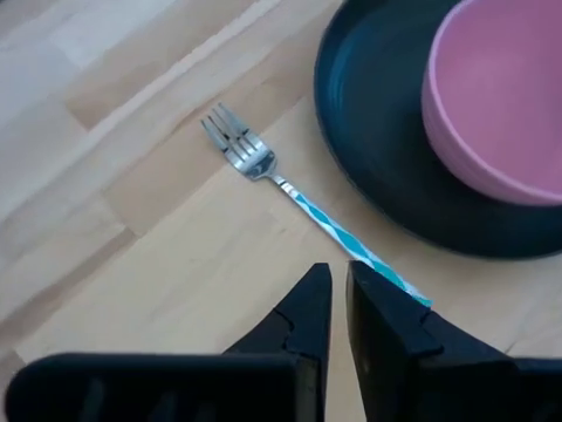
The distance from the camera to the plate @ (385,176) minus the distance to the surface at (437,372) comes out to 23.4 cm.
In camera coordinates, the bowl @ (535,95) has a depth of 28.3 cm.
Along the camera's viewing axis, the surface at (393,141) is 28.9 cm out.
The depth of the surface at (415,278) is 27.2 cm.
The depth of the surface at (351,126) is 29.0 cm.
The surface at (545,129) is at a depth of 27.7 cm.
